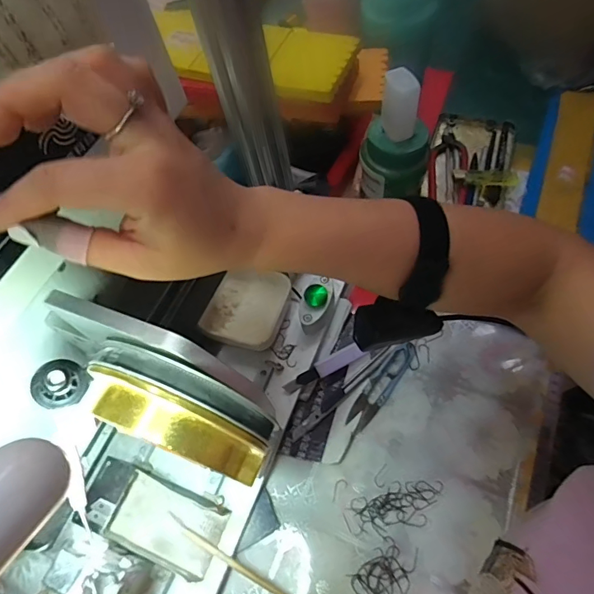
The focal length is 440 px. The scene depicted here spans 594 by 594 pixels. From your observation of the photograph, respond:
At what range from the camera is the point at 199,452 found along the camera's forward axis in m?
0.242

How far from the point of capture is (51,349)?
0.356 metres

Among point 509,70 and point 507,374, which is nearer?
point 507,374

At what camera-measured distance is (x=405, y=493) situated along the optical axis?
1.221 feet

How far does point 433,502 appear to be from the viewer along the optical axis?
0.365 m

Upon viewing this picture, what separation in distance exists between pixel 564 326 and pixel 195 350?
23.5 centimetres

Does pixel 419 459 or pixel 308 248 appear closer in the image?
pixel 308 248

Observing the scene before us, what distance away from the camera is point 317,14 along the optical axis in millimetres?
509

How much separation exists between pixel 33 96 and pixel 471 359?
390 mm

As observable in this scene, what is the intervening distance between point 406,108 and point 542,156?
0.785 feet

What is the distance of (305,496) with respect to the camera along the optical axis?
38.4 centimetres

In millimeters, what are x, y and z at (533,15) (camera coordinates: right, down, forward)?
(280, -334, 496)

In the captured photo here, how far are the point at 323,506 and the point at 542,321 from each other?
9.23 inches

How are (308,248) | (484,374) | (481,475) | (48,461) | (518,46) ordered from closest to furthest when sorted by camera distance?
(48,461) → (308,248) → (481,475) → (484,374) → (518,46)

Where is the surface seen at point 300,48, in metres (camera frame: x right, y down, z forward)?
(0.004, -0.227, 0.395)

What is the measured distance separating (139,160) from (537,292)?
25.1 cm

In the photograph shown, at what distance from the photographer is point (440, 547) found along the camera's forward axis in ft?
1.152

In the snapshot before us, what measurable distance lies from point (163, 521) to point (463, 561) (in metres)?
0.243

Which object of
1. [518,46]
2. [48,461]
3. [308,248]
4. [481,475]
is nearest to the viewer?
[48,461]

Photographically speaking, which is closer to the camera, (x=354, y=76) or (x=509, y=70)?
(x=354, y=76)

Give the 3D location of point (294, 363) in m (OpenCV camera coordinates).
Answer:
(-0.002, 0.063, 0.423)

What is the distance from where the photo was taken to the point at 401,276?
0.294 metres

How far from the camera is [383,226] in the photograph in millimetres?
278
